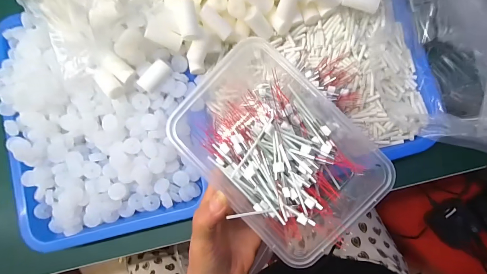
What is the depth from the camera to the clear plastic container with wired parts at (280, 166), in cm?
26.1
